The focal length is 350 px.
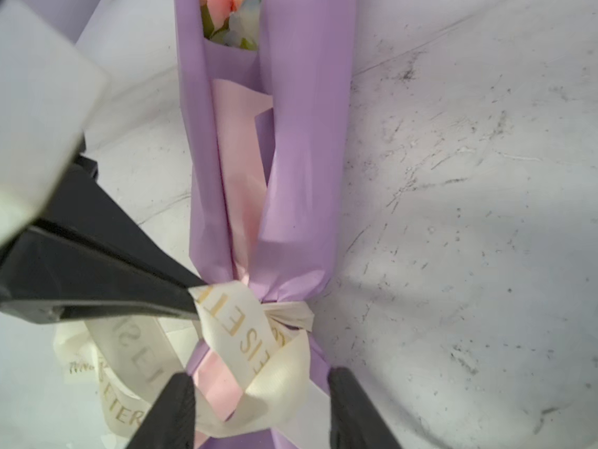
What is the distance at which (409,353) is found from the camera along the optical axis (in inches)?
8.27

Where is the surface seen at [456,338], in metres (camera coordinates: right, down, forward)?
(0.080, 0.054, 0.203)

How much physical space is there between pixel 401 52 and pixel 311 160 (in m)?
0.148

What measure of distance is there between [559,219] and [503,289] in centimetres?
4.4

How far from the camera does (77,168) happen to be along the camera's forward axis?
0.380 ft

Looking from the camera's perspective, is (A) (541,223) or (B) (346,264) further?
(B) (346,264)

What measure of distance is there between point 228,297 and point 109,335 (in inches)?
2.31

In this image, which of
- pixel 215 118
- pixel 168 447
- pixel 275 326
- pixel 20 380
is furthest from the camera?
pixel 20 380

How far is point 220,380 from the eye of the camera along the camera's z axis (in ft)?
0.609

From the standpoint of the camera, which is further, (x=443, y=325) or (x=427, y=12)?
(x=427, y=12)

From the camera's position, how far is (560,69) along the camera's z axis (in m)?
0.223

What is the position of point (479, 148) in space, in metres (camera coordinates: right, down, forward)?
(0.108, -0.045, 0.228)

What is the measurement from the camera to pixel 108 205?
121 mm

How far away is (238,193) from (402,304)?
11.3 cm

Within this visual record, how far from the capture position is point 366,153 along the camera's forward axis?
258 mm

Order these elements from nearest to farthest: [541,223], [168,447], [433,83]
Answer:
1. [168,447]
2. [541,223]
3. [433,83]

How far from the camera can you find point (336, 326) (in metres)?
0.230

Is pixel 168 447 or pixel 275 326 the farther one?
pixel 275 326

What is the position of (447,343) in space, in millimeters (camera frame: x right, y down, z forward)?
(76, 57, 204)

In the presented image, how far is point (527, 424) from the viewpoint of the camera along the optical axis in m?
0.183

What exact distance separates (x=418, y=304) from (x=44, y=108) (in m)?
0.205

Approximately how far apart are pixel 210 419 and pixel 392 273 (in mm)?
126

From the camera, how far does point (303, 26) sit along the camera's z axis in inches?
6.87
